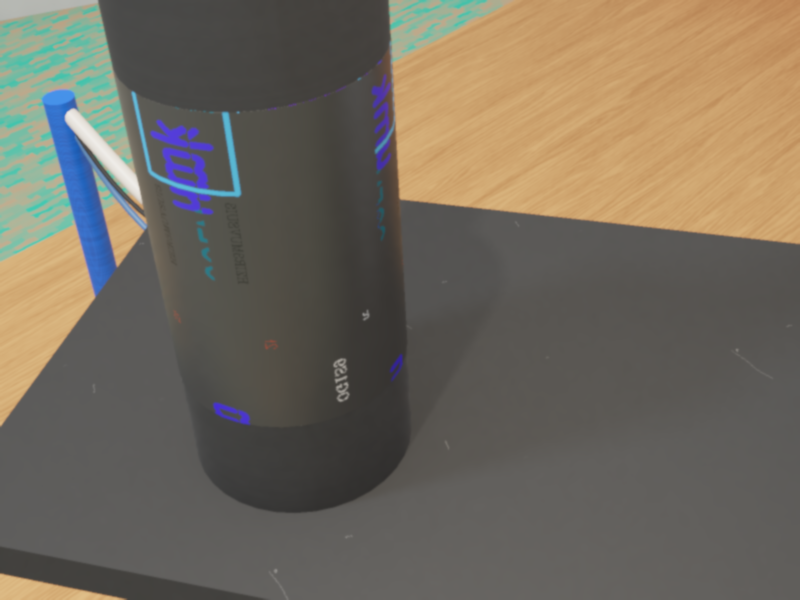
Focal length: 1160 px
farthest of the spot at pixel column 496, row 381 and the spot at pixel column 658, row 231:
The spot at pixel column 658, row 231.
further back: the spot at pixel column 525, row 449 or the spot at pixel column 42, row 38:
The spot at pixel column 42, row 38.
distance camera to the spot at pixel column 772, row 55:
131 cm.
the spot at pixel column 81, row 262 depth (from camera):
106 cm.
sensor-to-spot at pixel column 161, row 464 distance:
40 cm.
point-to-point distance the spot at pixel column 658, row 231–the spot at pixel column 161, row 464:
23 cm.
